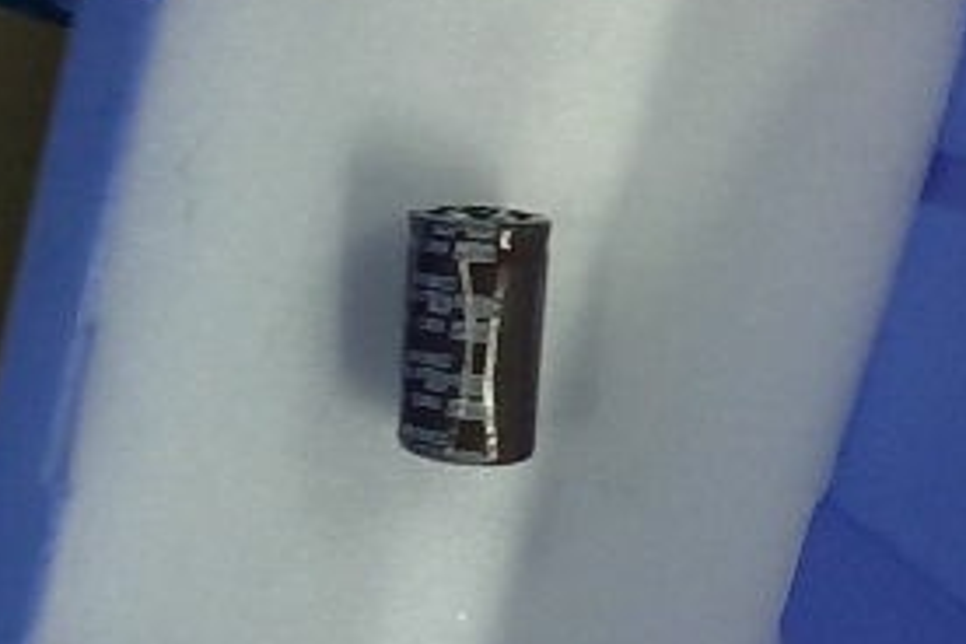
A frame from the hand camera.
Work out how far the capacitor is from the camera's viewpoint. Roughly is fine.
Roughly 34 centimetres from the viewpoint.
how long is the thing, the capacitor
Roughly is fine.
Estimated 5 centimetres.
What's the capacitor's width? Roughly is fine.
Looks like 3 centimetres.
